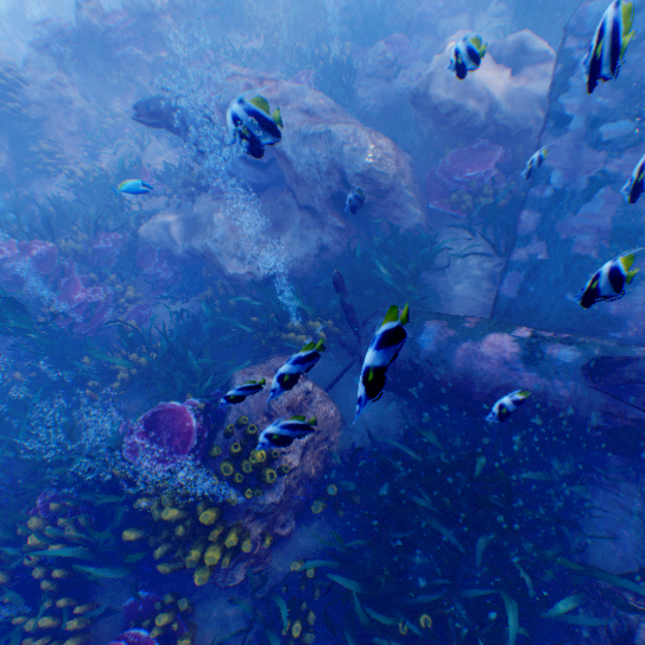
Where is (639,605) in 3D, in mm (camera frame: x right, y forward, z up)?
(3188, 3899, -2858)

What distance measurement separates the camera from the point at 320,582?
4.65 m

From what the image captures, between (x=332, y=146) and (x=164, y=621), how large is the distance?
25.9ft

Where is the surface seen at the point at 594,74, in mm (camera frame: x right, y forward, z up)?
(1851, 2776, 1692)

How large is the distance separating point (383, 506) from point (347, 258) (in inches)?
203

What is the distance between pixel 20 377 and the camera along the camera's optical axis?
7904mm

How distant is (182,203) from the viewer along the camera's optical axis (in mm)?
11006

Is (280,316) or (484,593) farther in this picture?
(280,316)

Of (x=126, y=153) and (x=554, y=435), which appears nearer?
(x=554, y=435)

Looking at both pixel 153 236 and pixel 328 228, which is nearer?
pixel 328 228

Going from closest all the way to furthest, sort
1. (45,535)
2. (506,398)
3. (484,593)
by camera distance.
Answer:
(506,398)
(484,593)
(45,535)

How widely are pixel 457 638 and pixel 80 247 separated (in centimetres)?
1098

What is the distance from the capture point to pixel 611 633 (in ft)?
13.0

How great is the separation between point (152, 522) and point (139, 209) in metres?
8.86

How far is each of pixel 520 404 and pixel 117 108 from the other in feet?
43.5

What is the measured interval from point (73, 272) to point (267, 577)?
796 cm

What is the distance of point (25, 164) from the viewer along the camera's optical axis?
1133 cm

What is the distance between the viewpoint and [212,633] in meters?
4.66

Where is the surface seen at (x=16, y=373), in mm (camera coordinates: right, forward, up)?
(-6673, 7879, -1114)

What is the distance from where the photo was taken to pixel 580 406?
460cm

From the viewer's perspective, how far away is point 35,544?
4.71m

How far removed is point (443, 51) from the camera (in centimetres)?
846

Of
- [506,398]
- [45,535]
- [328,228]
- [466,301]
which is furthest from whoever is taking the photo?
[328,228]
